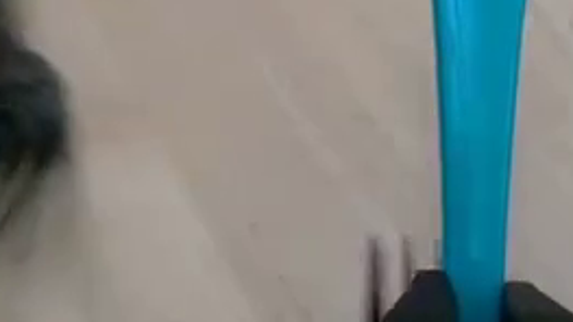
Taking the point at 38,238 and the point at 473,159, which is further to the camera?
the point at 38,238

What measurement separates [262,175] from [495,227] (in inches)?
3.32

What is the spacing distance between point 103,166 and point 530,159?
0.339ft

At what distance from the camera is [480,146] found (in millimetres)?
97

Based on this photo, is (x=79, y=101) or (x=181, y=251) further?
(x=79, y=101)

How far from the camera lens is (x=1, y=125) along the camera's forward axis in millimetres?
185

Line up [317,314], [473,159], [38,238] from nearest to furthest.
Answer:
[473,159] < [317,314] < [38,238]

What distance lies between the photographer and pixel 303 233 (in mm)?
165

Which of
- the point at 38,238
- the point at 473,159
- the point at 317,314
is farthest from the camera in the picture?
the point at 38,238

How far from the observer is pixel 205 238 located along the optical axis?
16.9 cm

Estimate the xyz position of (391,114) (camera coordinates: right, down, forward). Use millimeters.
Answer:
(26, -11, 171)

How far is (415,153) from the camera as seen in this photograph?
0.166 metres

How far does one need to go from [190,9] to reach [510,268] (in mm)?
107

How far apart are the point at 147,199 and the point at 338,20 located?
6.5 centimetres

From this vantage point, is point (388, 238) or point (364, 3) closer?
point (388, 238)

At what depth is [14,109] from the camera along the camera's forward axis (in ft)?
0.610

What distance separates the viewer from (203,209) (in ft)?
0.563

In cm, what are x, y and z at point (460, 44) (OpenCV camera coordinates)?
(2.6, -1.7, 10.1)

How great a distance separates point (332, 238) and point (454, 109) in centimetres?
7.0

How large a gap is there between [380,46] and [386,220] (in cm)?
4.6

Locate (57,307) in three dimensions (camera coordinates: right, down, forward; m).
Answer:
(-0.051, 0.034, 0.170)

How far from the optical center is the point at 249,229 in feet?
0.550

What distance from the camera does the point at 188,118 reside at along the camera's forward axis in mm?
182
